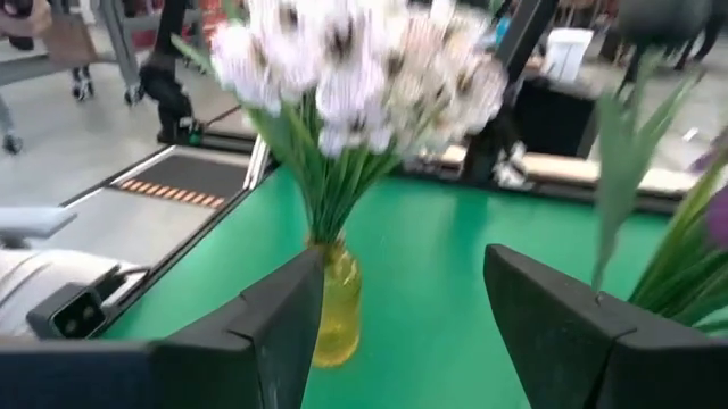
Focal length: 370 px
The range from the camera to point (265, 164) is six hundred forty-six millimetres.
The range from the camera to point (344, 265) is two hundred ninety-six millimetres.
The range from the camera to point (561, 206) is five hundred eighty-seven millimetres.
The range from the camera to point (457, 127) is one hundred seventy-one millimetres.
The range from the camera to point (491, 336) is three hundred seventy-seven millimetres.
